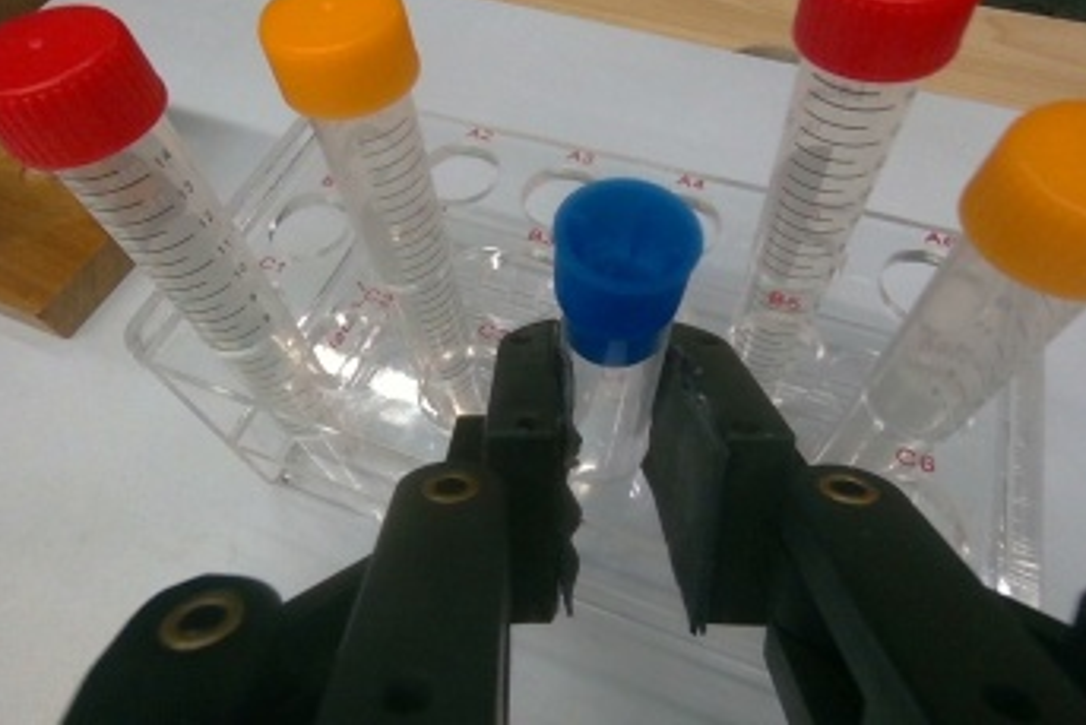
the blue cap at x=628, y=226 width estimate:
0.012 m
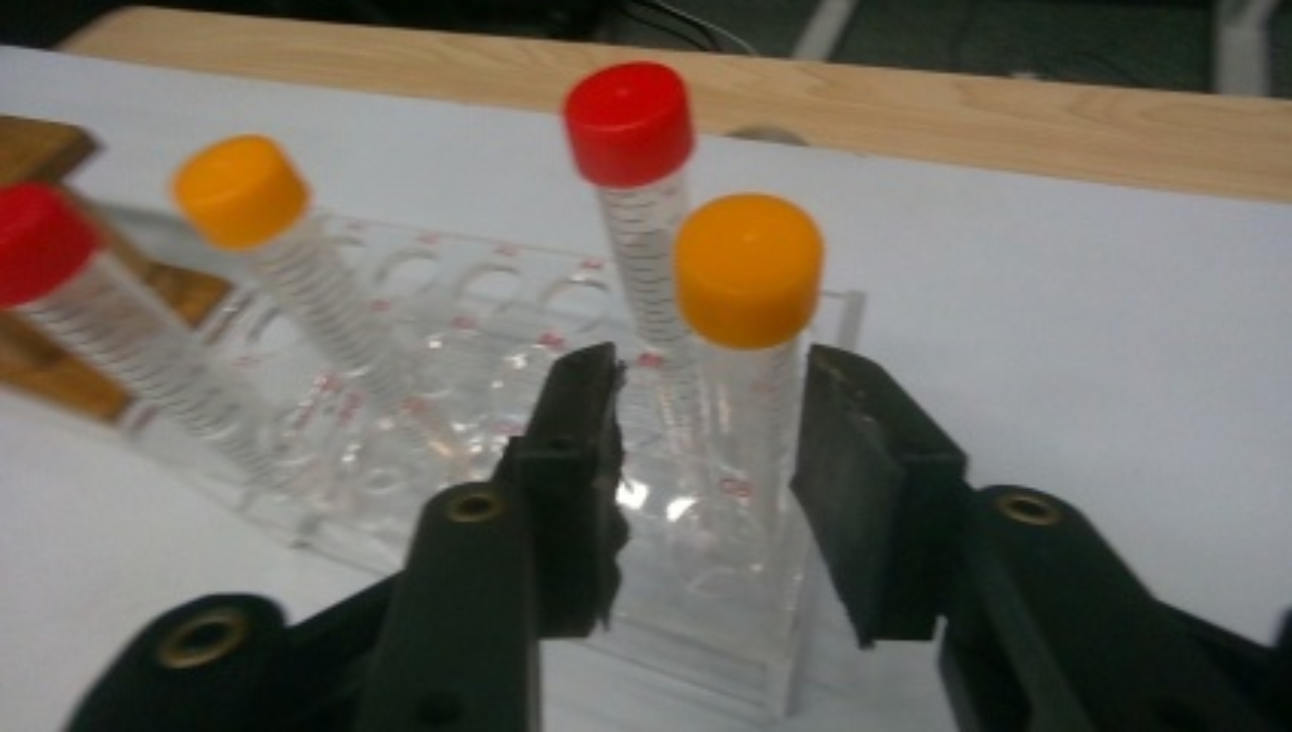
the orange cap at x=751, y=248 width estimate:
0.019 m
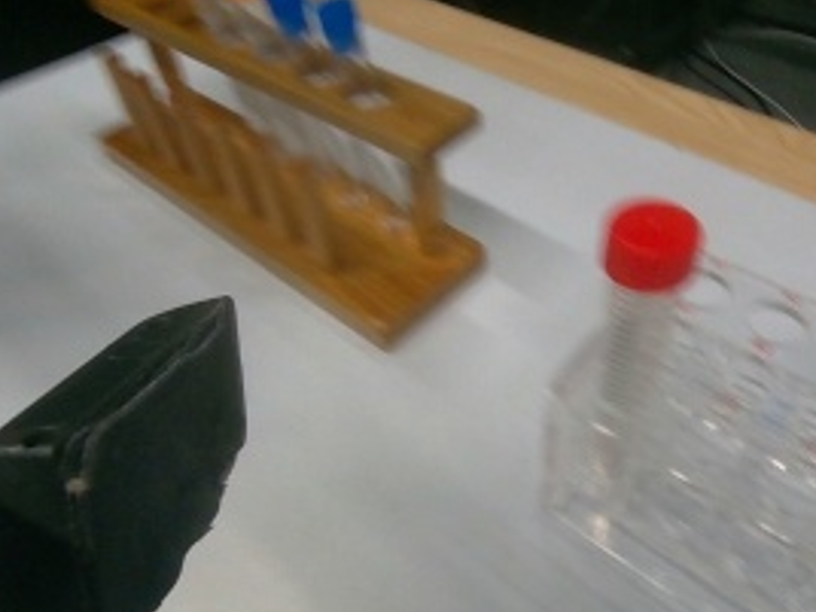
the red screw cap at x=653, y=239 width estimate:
0.019 m
